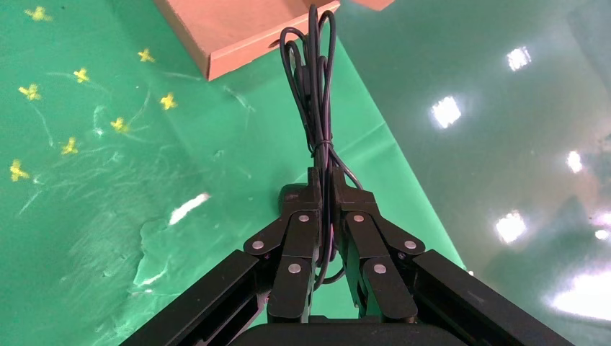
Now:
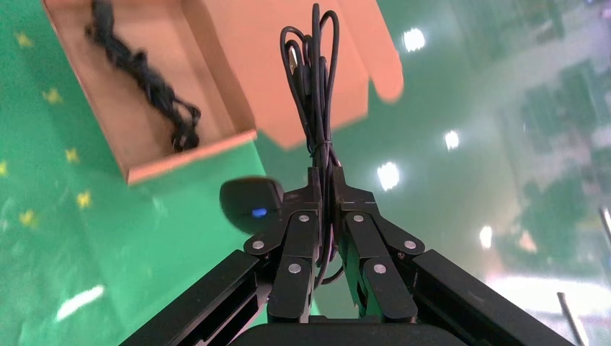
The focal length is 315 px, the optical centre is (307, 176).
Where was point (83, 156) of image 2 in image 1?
[158, 57]
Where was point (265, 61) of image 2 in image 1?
out of view
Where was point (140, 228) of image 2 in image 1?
[231, 130]
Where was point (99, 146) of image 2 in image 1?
[170, 45]
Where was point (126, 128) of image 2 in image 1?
[193, 22]
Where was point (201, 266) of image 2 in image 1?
[301, 167]
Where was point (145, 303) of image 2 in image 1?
[252, 208]
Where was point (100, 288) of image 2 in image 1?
[204, 195]
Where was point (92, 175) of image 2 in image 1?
[170, 77]
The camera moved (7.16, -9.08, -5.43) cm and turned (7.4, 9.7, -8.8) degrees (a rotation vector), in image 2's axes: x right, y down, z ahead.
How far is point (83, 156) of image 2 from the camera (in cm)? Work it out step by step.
Same point in image 1: (158, 57)
Lens distortion: small
With the camera's turn undone = (158, 57) rotated by (-7.4, -9.7, 8.8) degrees = (114, 66)
Disparity in y = 66 - 156 = -90 px
Pixels from centre = 66 - 176 = -110 px
Depth = (focal length * move down - pixels from centre * move ahead) / disparity = (315 * (-9.08) - (-110) * (-5.43)) / (-90) = (-2860.2 - 597.3) / (-90) = -3457.5 / (-90) = 38.4 cm
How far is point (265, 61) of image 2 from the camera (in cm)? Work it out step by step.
Same point in image 1: out of view, so can't triangulate
Depth: about 44.3 cm
